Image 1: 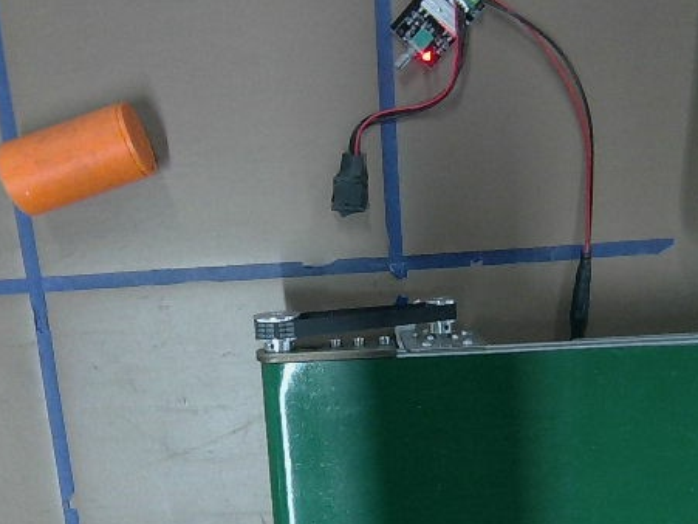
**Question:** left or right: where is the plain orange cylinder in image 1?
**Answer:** left

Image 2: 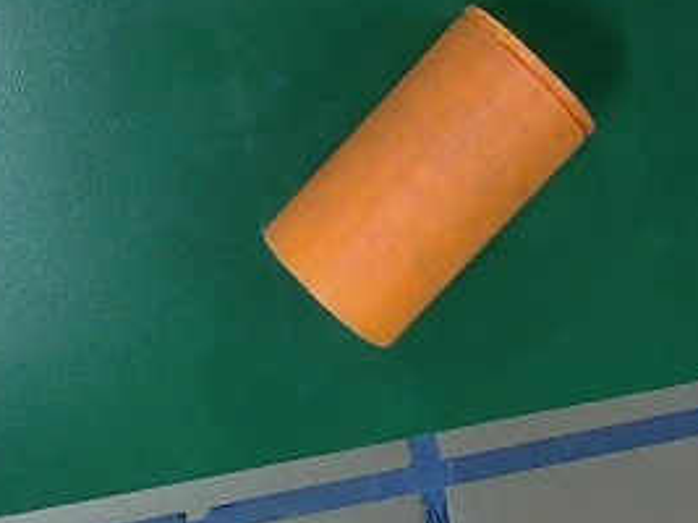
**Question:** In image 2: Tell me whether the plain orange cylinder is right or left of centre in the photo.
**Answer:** right

